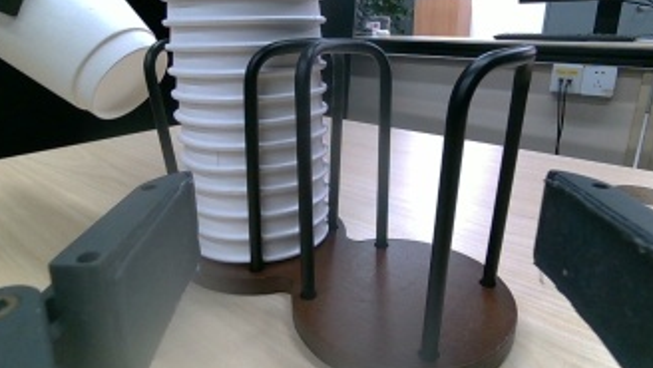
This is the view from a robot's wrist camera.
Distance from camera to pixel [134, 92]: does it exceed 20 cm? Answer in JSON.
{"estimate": true}
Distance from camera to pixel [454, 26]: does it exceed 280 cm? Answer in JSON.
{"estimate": true}
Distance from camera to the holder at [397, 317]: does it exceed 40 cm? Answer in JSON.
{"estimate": false}
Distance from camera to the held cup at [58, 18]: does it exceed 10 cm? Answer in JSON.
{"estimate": true}
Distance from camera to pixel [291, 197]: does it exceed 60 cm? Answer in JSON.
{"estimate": false}
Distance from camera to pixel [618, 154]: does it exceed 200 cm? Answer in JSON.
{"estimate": false}
